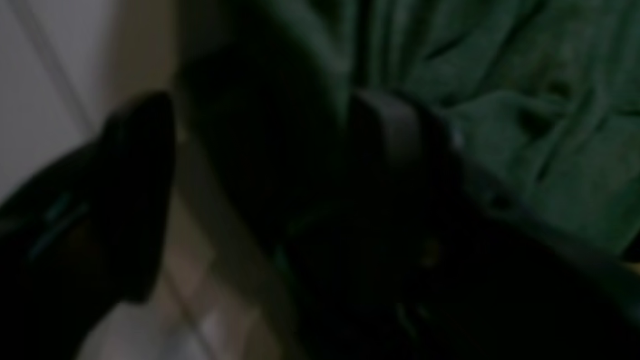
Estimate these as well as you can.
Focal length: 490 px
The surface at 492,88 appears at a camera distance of 207mm.
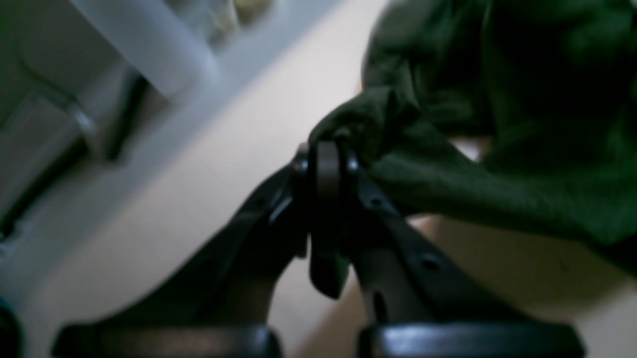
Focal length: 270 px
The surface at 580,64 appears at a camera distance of 172mm.
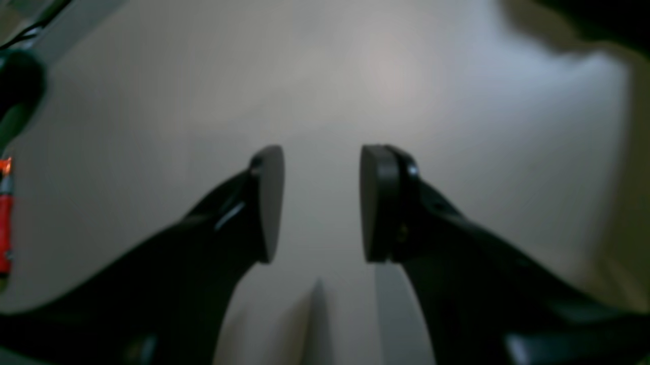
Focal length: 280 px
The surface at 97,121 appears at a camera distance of 262mm.
